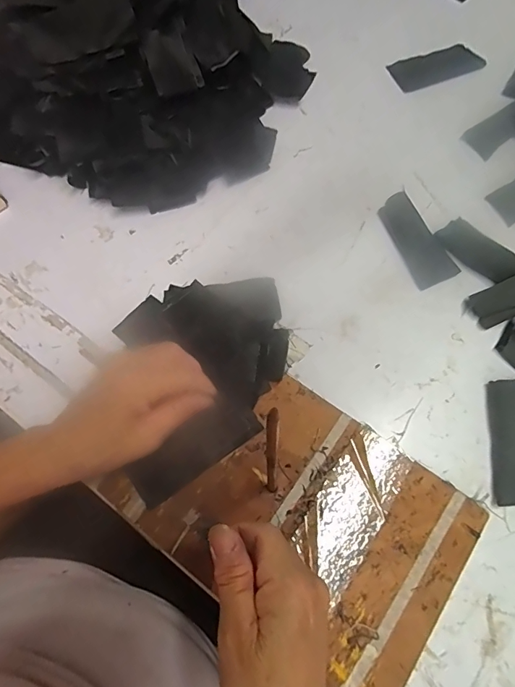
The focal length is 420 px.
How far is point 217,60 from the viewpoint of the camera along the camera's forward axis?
470 millimetres

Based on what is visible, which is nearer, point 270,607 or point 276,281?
point 270,607

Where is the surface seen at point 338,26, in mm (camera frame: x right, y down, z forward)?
(112, -442, 581)

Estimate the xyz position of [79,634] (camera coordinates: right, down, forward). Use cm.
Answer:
(-12.0, 19.7, 28.2)

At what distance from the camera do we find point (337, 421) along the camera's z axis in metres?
0.37

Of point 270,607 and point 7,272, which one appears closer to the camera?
point 270,607

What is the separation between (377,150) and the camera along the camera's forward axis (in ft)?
1.65

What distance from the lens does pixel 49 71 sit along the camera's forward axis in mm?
439

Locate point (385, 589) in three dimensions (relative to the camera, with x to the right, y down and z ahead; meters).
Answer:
(0.097, 0.188, 0.318)

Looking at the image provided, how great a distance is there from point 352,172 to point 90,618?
49.7cm

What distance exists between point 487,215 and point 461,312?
130 mm

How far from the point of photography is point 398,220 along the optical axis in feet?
1.49

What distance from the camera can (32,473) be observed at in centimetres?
26.2

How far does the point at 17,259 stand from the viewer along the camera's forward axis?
45.4 cm

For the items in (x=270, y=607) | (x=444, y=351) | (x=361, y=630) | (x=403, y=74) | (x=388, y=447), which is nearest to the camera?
(x=270, y=607)

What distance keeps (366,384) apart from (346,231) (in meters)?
0.18

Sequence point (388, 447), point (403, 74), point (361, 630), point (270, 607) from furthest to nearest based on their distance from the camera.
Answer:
point (403, 74) → point (388, 447) → point (361, 630) → point (270, 607)

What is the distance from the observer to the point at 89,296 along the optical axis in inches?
17.00

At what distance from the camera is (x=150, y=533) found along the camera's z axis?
13.28 inches

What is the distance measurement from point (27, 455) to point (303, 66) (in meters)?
0.56

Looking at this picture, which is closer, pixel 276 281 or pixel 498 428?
pixel 498 428

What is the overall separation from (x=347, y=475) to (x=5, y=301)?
0.38 m

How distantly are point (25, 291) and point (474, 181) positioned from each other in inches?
20.13
